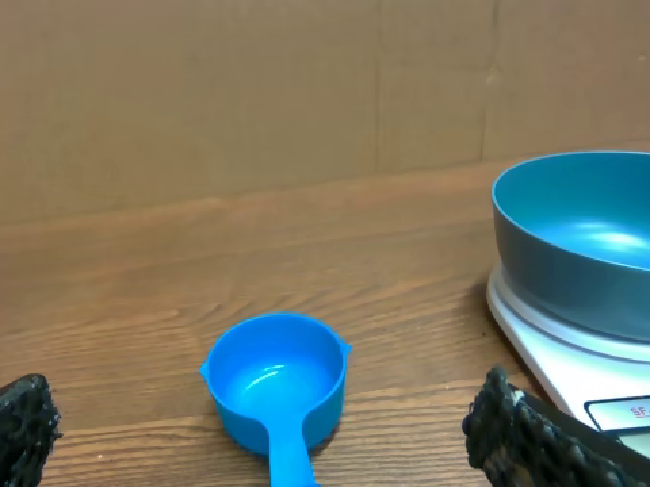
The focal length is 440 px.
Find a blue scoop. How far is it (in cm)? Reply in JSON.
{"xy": [274, 369], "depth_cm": 31.3}
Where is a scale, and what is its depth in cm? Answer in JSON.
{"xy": [623, 383], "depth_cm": 25.5}
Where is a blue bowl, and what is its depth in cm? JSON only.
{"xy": [599, 211], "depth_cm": 34.8}
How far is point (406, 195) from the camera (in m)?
0.550
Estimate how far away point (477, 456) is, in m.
0.098
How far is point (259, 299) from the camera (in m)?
0.402
